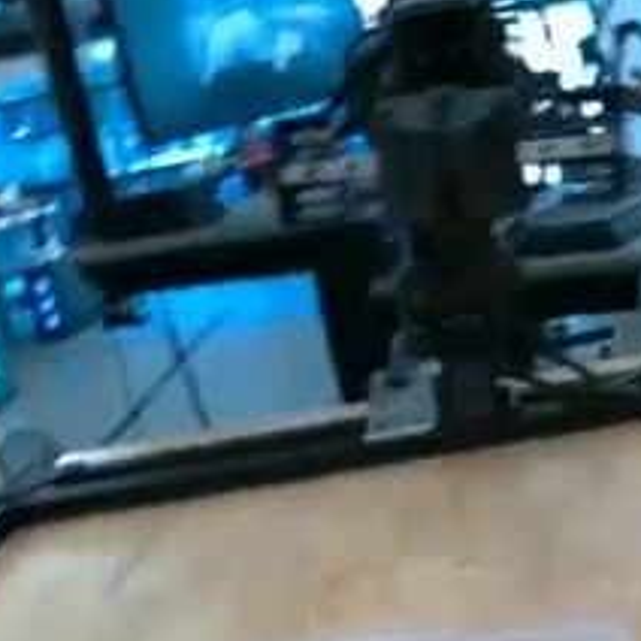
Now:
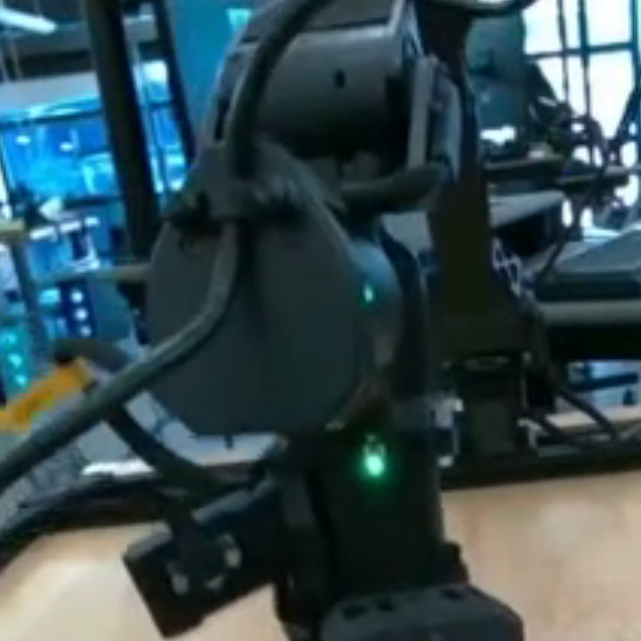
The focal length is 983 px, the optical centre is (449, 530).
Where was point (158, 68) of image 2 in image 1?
[106, 46]
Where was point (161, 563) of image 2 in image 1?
moved
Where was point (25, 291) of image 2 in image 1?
out of view
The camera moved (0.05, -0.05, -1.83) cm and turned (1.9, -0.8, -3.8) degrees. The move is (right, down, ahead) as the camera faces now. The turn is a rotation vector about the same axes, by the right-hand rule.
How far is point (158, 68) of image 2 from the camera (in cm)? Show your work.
Same point in image 1: (106, 46)
Lens distortion: small
With the camera's turn undone = (106, 46) rotated by (-1.9, 0.8, 3.8) degrees = (158, 67)
Shift in y = 67 − 68 = -1 px, too small to triangulate
Estimated depth ≈ 116.0 cm
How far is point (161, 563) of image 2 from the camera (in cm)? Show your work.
Same point in image 1: it moved, so can't triangulate
Estimated depth ≈ 31.7 cm
